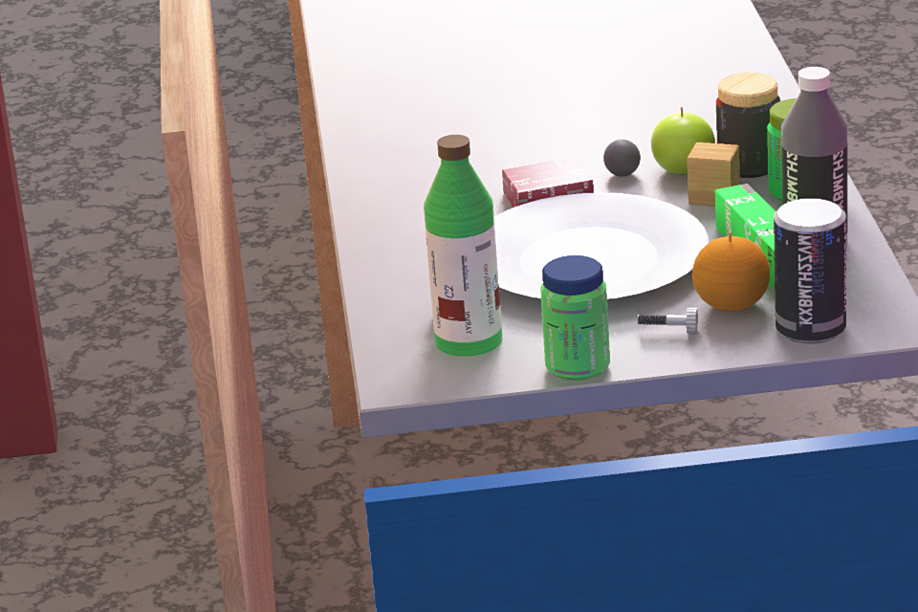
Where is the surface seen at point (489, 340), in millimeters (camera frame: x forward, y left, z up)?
(2521, -28, -33)

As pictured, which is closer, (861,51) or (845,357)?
(845,357)

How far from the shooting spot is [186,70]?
2524 millimetres

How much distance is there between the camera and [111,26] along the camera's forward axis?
5.912m

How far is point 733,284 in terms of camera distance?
8.278 ft

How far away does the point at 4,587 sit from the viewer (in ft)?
12.881

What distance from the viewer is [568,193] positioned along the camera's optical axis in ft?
9.121

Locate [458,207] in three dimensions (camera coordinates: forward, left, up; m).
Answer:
(2.453, 0.000, 0.090)

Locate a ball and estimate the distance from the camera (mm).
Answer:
(622,158), 2824 mm

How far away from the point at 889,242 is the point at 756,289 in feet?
7.334

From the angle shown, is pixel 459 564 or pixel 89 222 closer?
pixel 459 564

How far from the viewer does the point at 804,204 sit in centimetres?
248.0

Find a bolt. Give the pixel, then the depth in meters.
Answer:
(673, 320), 2.525 meters

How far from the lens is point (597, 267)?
2436 mm

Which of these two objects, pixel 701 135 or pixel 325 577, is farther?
pixel 325 577

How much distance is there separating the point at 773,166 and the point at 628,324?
0.302 meters

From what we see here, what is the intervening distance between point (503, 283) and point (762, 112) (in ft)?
1.213

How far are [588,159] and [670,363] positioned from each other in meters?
0.469

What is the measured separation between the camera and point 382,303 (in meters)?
2.628
